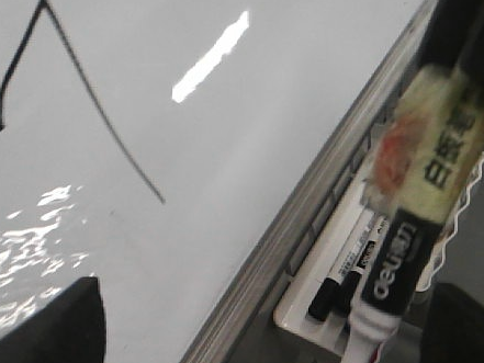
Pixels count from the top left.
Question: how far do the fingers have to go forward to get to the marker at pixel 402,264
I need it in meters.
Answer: About 0.035 m.

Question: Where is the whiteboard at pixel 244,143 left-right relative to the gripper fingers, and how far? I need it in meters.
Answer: 0.008 m left.

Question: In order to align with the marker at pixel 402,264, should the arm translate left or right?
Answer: Right.

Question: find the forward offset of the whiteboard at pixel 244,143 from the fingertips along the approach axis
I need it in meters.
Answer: About 0.165 m.

